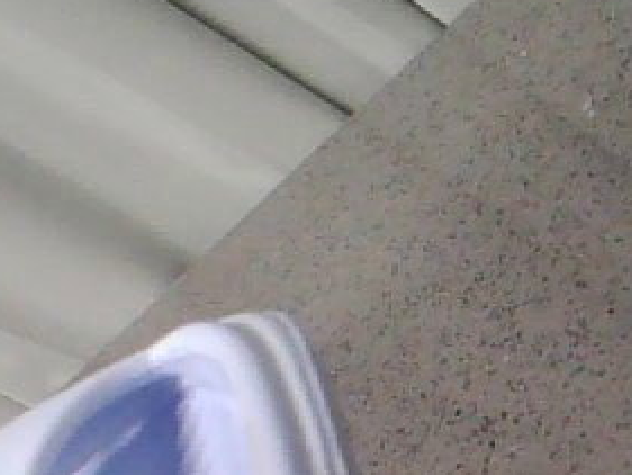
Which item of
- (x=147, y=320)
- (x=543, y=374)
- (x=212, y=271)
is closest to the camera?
(x=543, y=374)

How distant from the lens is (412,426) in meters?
0.383

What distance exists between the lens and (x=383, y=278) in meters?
0.459

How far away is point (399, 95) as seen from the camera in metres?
0.546

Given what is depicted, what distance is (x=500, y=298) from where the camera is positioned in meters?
0.378

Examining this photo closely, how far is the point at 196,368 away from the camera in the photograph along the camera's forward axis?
0.143 metres

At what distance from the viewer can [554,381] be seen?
1.082ft

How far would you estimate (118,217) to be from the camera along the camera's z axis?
2.249 feet

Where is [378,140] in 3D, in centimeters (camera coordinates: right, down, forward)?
(3.1, -4.7, 54.0)

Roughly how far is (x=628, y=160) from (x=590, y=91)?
51 millimetres

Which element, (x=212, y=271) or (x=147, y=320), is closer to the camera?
(x=212, y=271)

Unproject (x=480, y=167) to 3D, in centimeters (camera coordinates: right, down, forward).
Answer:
(6.5, -2.8, 44.0)

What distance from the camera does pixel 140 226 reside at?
0.689m

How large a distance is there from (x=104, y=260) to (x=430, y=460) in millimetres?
380

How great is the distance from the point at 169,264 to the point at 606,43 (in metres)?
0.363

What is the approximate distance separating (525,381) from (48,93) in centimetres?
36.4

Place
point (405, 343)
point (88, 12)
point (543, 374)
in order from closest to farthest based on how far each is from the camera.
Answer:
point (543, 374) < point (405, 343) < point (88, 12)

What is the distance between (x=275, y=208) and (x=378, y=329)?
0.611 feet

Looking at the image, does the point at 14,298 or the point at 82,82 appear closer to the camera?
the point at 82,82

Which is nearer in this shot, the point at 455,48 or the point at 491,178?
the point at 491,178

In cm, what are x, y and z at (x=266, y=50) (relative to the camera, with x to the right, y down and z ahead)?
(-2.6, -9.7, 57.7)

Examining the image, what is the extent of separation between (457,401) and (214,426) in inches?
8.75

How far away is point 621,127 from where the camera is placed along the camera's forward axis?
0.371m
